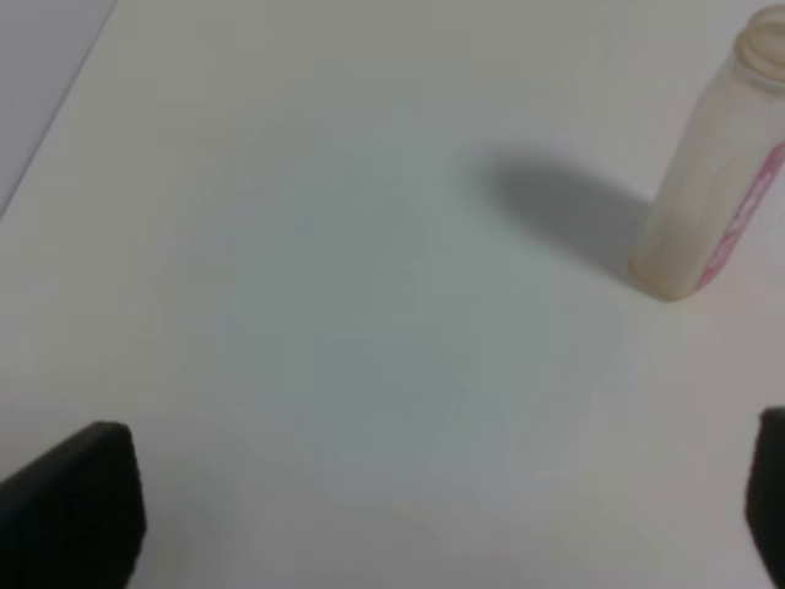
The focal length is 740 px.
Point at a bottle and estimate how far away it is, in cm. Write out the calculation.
Position in the image: (729, 158)
Opposite edges: (684, 134), (776, 174)
Apparent size = sqrt((776 - 684)^2 + (174 - 134)^2) = 100 px
Physical size ≈ 4.3 cm
Depth = focal length * physical size / apparent size = 740 * 4.3 / 100 = 31.8 cm
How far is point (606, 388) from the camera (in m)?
0.358
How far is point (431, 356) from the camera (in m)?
0.370
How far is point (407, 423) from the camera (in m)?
0.346
